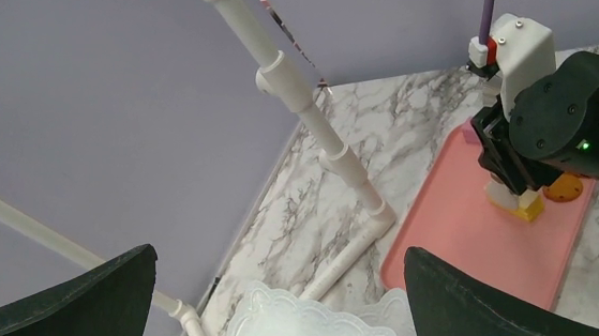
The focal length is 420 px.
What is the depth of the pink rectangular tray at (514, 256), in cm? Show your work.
Actual span ≈ 22.0 cm
Edge pixels: (413, 204), (566, 265)
Span in the image = √((566 − 413)² + (265 − 204)²) = 165 px
Distance = focal length × actual span / span in the image = 420 × 22.0 / 165 = 56.0 cm
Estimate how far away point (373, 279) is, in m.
0.62
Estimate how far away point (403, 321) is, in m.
0.40
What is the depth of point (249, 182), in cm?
88.8
